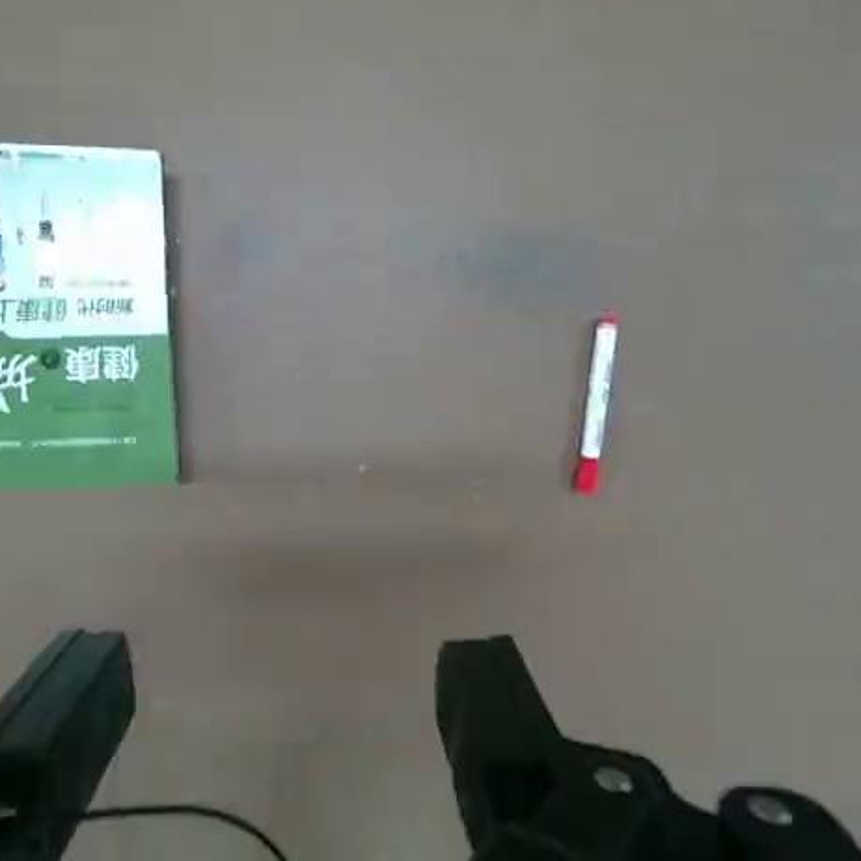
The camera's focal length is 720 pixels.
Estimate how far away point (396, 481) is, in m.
0.592
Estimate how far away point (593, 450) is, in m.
0.582
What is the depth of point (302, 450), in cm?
58.6
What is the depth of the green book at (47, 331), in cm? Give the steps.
Real span ≈ 25.5 cm
Endpoints: (44, 145), (51, 486)
Span in pixels = √((51 − 44)² + (486 − 145)²) = 341 px
Distance from the camera = focal length × real span ÷ span in pixels = 720 × 25.5 ÷ 341 = 53.8 cm
